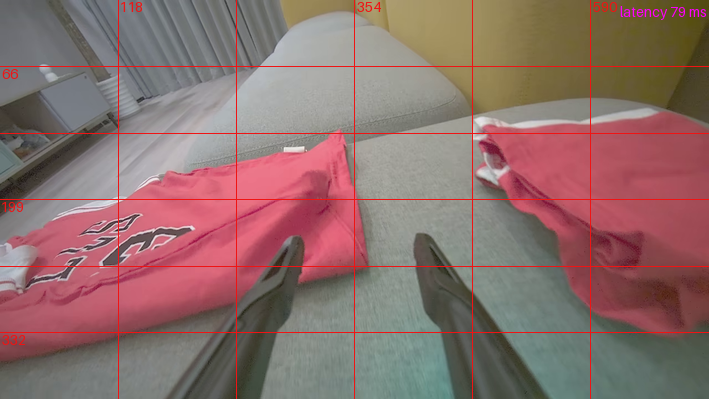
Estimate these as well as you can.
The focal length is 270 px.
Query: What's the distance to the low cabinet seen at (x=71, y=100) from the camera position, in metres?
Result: 1.95m
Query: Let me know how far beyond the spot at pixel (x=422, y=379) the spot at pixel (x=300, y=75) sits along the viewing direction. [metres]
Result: 0.54m
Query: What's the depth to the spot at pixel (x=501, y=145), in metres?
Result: 0.16m
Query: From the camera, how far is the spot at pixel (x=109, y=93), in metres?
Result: 2.41m
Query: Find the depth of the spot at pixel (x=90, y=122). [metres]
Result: 2.08m
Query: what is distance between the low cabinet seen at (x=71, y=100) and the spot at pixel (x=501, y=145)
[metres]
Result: 2.99m
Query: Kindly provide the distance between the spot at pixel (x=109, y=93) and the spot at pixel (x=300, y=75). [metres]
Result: 2.88m
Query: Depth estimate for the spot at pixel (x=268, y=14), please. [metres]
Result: 2.82m
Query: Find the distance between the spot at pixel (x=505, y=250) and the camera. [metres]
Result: 0.15m
